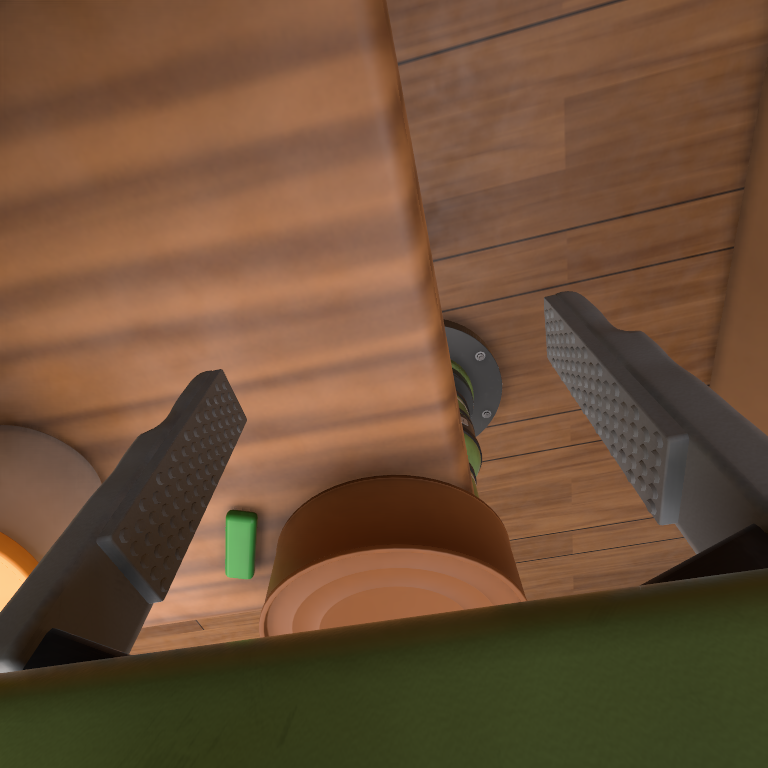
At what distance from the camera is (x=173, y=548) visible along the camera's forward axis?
0.106 m

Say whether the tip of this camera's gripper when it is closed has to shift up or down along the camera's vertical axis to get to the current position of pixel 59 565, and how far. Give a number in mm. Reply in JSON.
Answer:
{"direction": "down", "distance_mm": 41}

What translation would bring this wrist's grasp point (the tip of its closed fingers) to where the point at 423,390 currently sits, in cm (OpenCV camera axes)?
(2.4, 1.1, 12.0)

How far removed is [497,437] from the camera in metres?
1.327

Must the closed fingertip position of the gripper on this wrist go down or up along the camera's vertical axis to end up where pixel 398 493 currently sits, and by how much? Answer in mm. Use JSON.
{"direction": "down", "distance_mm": 78}

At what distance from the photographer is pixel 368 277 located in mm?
229

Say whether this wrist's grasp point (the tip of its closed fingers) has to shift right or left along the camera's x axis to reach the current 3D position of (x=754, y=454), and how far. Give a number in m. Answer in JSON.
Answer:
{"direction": "right", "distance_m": 0.056}

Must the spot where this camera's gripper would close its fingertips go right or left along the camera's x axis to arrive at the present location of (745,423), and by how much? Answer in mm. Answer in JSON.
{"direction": "right", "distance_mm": 59}

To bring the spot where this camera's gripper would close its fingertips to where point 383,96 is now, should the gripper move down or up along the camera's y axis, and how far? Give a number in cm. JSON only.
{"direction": "up", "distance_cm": 11.6}

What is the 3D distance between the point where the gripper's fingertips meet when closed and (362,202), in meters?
0.102

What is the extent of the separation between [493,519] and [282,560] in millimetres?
145

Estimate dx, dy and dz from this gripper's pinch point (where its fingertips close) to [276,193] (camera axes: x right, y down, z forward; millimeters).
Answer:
(-50, -83, 62)

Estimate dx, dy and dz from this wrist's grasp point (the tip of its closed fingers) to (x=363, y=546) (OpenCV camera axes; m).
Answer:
(-0.012, 0.100, 0.108)

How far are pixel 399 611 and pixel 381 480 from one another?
0.277ft

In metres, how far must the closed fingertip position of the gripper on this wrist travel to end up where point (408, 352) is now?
0.108

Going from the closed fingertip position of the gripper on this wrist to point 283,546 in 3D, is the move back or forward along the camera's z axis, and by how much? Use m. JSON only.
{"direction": "forward", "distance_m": 0.156}

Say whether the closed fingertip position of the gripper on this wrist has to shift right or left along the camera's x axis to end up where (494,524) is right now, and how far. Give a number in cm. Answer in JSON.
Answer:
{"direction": "right", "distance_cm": 7.6}

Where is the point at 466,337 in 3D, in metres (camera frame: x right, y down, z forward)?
(0.205, -0.116, 1.102)

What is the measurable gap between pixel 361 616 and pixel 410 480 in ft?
0.308

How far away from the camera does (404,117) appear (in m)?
0.200
